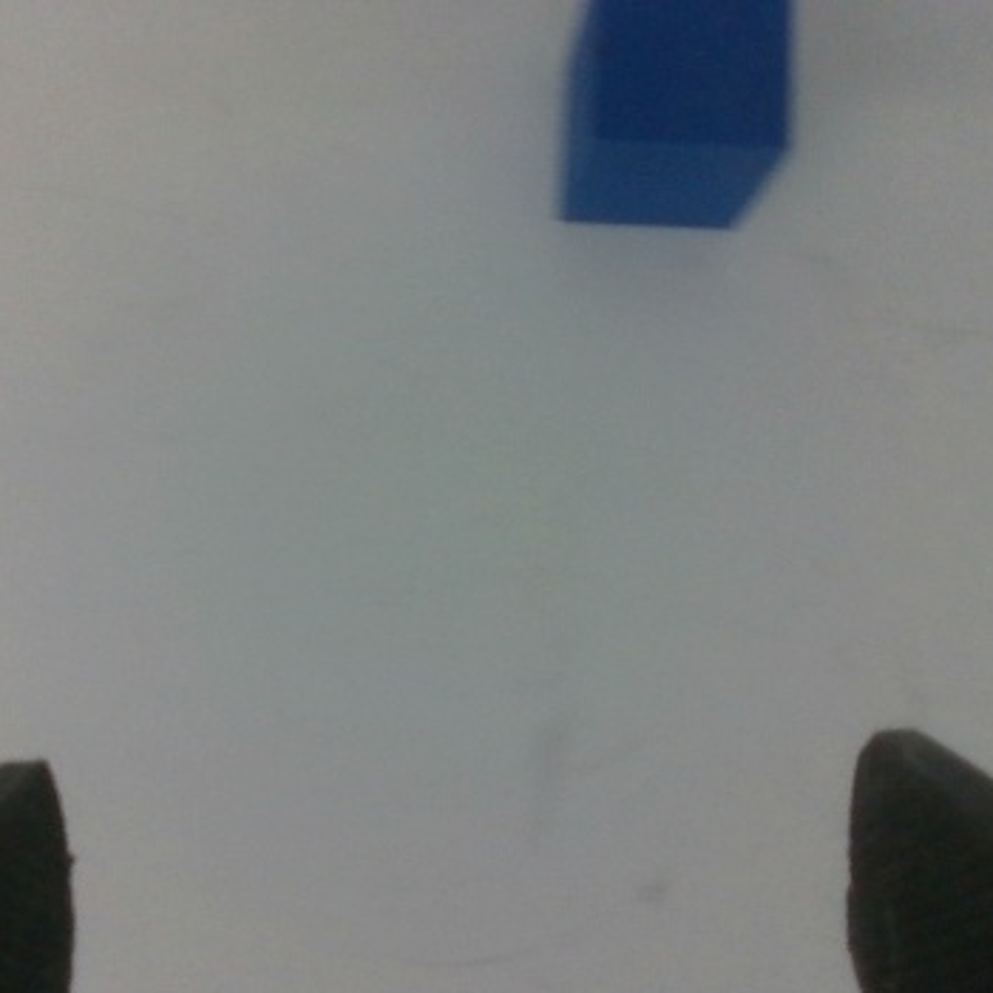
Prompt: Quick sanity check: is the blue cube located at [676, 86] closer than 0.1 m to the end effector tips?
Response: no

